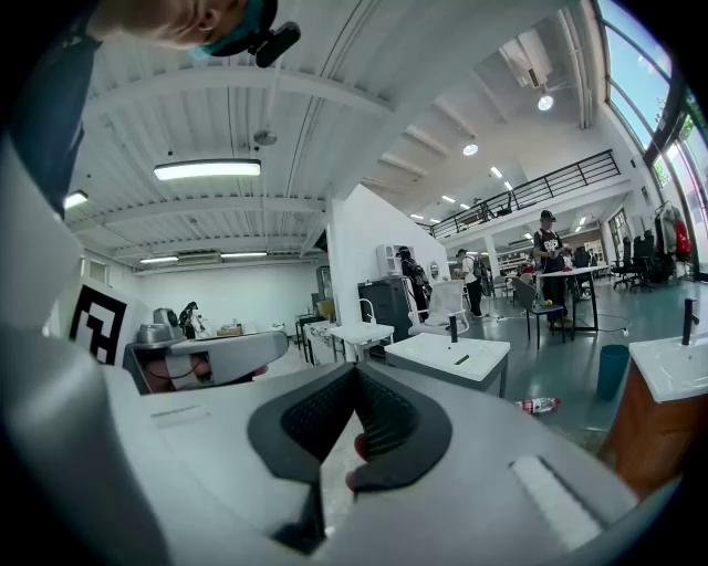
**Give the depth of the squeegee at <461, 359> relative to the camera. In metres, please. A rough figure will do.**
0.73

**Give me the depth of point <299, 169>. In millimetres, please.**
1874

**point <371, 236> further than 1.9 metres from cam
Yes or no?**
Yes

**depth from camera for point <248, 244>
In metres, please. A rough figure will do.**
3.60

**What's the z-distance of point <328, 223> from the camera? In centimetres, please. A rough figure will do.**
313

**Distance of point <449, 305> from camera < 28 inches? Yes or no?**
No

